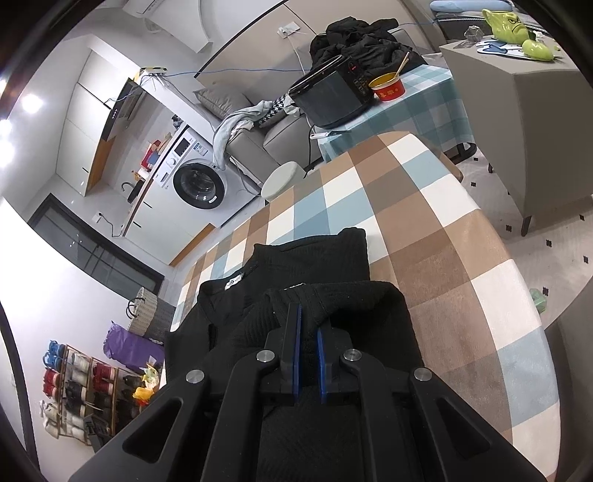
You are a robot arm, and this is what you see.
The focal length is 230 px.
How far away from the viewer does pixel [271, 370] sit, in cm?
Estimated at 7.5 centimeters.

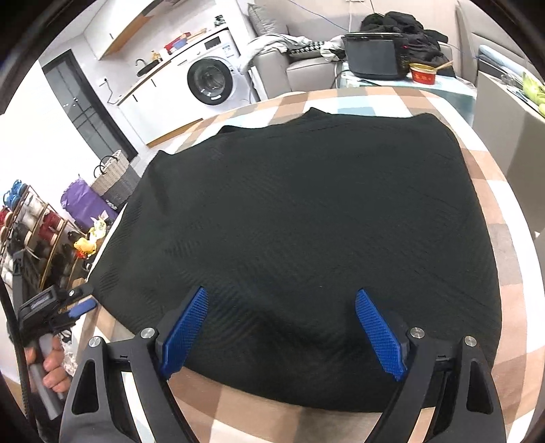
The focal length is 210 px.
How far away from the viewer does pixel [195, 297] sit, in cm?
Estimated at 9.6 centimeters.

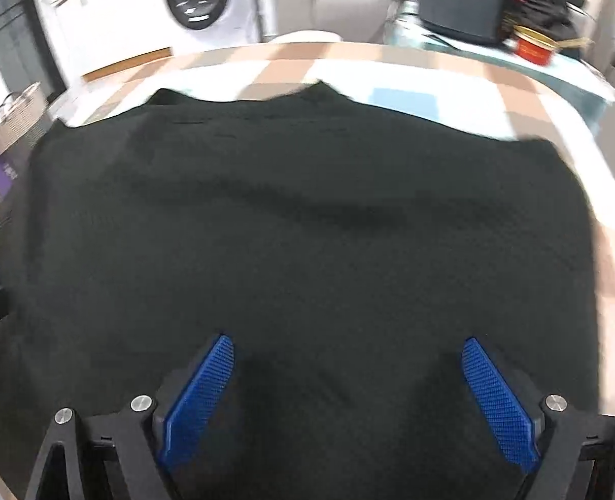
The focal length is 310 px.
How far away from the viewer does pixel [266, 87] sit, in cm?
Estimated at 27.7 centimeters.

